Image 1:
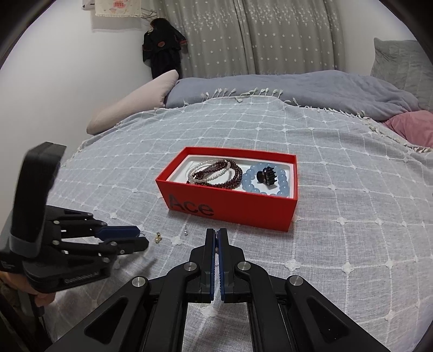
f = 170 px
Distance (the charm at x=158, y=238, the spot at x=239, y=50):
231 centimeters.
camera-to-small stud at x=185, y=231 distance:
22 centimeters.
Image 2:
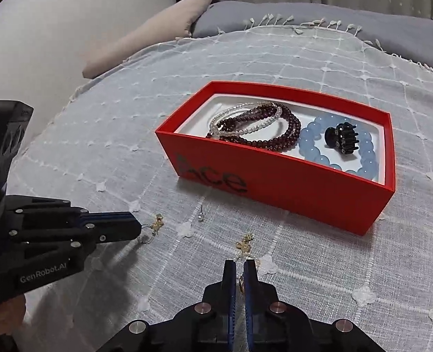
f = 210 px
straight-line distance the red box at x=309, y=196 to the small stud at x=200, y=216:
9 centimeters.
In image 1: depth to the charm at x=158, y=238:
21 centimeters.
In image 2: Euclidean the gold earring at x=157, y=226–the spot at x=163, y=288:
6 centimeters.
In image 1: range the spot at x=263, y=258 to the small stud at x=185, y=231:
11 centimeters.
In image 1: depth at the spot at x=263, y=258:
17 centimeters.
